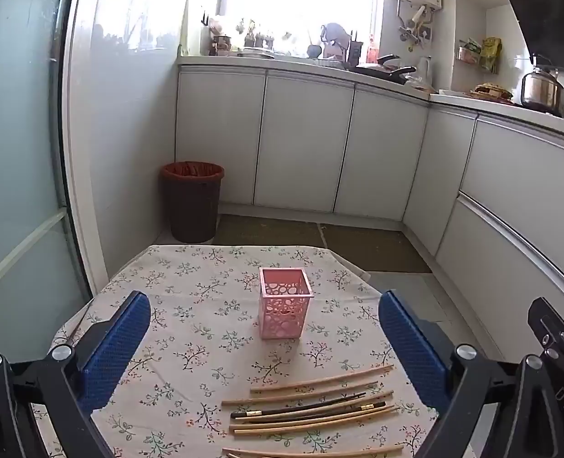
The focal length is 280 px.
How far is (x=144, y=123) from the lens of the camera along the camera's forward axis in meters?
0.862

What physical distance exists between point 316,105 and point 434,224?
2.496 ft

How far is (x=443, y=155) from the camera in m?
1.081

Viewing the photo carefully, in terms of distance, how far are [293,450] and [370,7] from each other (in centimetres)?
225.9

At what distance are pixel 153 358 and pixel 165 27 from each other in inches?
43.09

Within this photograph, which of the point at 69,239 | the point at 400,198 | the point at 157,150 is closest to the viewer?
the point at 69,239

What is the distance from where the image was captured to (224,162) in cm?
128.8

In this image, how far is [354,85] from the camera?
1.133 metres

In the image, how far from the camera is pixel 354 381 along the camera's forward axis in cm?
38.9

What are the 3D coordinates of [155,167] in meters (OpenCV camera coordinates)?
(-0.509, -0.244, 1.034)

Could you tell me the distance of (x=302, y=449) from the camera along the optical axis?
282mm

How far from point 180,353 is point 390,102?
1.297 meters

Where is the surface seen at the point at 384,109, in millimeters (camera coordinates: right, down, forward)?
(490, -557, 1185)

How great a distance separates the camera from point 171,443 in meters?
0.258

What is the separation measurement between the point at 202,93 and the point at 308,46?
89.9 cm

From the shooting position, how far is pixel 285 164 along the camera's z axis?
1.304 metres

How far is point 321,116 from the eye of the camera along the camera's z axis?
119.9 cm

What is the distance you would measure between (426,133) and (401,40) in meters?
0.831

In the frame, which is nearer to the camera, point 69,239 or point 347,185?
point 69,239

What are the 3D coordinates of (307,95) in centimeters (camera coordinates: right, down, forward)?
(12.2, -59.3, 115.3)

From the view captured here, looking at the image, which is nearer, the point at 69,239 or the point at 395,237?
the point at 69,239

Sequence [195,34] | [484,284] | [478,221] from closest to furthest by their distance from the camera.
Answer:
[484,284]
[478,221]
[195,34]

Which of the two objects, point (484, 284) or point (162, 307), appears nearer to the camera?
point (162, 307)
